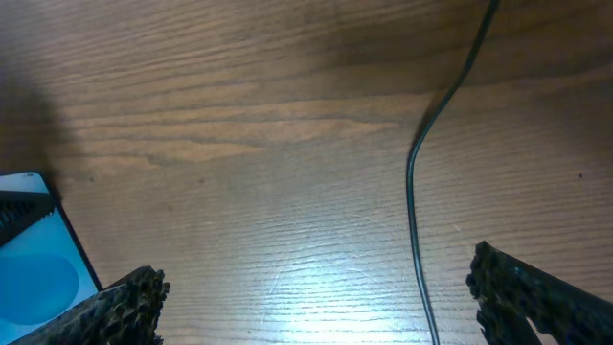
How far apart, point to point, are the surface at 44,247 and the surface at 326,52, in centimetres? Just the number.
28.5
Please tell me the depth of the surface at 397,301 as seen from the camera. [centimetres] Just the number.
23.0
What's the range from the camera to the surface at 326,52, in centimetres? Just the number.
23.9
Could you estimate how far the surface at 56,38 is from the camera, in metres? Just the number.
0.287
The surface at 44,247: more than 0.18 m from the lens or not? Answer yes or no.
Yes.
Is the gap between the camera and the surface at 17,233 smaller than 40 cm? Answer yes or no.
Yes.
